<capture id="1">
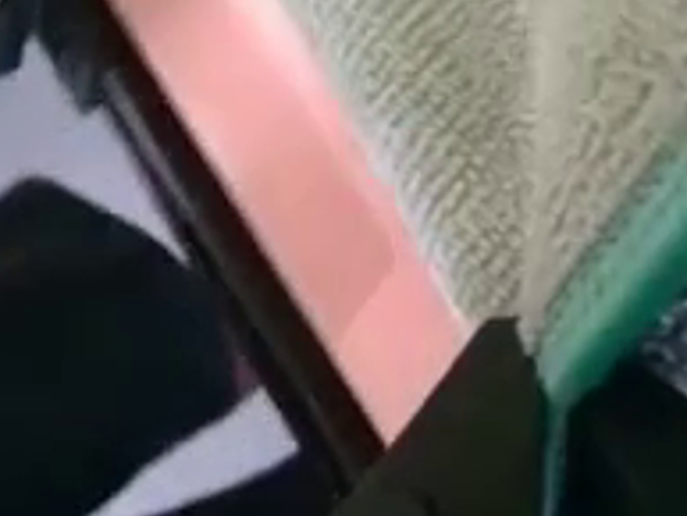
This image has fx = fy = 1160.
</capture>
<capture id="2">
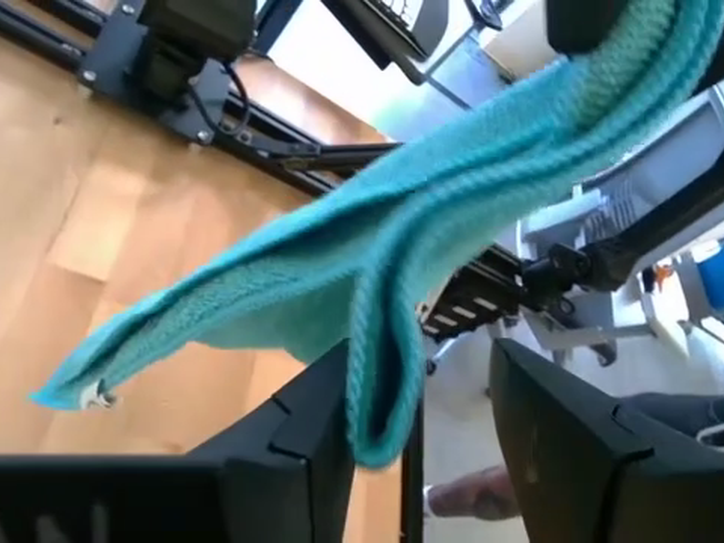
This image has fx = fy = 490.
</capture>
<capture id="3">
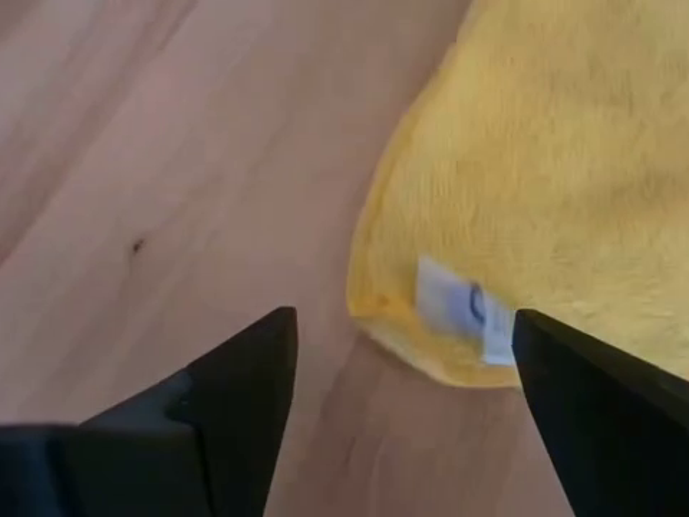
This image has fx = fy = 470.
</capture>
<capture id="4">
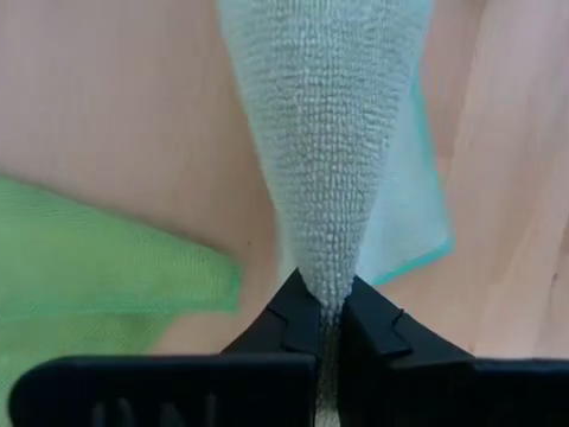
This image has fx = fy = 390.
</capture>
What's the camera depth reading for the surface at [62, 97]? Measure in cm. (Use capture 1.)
28.4 centimetres.
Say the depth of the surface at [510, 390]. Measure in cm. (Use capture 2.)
9.0 centimetres.
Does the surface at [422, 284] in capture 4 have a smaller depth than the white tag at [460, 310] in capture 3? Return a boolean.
False
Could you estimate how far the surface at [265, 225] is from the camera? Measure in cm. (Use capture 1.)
23.4 centimetres.
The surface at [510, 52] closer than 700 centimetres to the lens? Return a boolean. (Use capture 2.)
True
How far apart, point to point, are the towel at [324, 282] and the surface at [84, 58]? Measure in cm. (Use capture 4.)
16.4 centimetres.
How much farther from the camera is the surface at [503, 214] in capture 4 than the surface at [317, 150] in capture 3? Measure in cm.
9.8 centimetres.
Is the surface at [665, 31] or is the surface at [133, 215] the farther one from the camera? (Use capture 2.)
The surface at [133, 215].
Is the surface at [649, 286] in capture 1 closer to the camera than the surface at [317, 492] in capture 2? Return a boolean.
False
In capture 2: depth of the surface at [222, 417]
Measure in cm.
42.7 centimetres.
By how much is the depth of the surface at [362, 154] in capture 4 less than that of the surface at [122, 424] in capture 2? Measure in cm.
28.6 centimetres.
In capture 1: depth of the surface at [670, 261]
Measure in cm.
9.9 centimetres.
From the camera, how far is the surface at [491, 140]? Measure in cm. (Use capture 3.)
13.8 centimetres.
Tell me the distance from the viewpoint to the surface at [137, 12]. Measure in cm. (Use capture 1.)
24.6 centimetres.
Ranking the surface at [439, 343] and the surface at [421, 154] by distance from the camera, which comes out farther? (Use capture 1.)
The surface at [439, 343].
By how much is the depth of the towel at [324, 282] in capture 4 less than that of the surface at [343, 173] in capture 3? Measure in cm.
4.6 centimetres.
